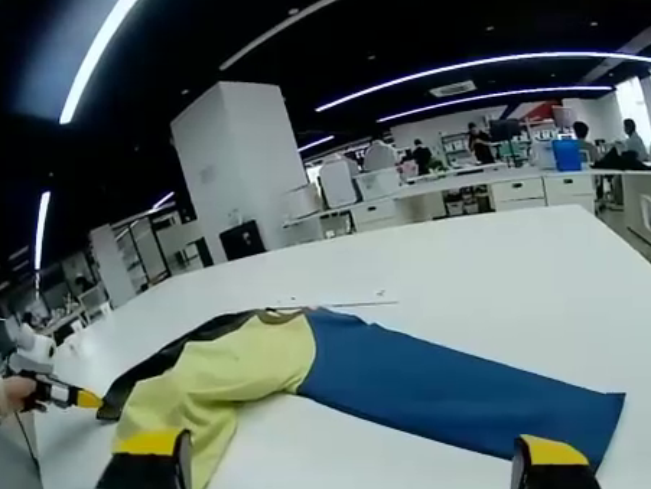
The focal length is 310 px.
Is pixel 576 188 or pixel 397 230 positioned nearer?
pixel 397 230

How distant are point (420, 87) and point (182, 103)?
4.135m

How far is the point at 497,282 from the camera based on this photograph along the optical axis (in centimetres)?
41.7

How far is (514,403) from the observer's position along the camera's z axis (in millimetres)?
188

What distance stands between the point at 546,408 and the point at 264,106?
3.581m

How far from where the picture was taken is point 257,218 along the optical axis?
2903mm

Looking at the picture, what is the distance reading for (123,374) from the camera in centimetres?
51.2

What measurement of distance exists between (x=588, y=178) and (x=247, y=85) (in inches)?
129.86

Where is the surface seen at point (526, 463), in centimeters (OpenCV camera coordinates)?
(6.4, 6.8, 6.3)

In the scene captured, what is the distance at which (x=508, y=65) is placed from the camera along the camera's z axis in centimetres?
401.1

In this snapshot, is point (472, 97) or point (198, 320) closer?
point (198, 320)

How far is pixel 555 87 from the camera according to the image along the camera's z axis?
4168mm

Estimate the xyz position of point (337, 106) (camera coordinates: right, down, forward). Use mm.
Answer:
(165, -2459, 4990)

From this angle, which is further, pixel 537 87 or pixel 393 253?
pixel 537 87

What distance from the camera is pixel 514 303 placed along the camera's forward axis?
338 mm

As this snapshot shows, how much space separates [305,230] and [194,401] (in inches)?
114.11

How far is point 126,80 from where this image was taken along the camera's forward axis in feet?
6.935
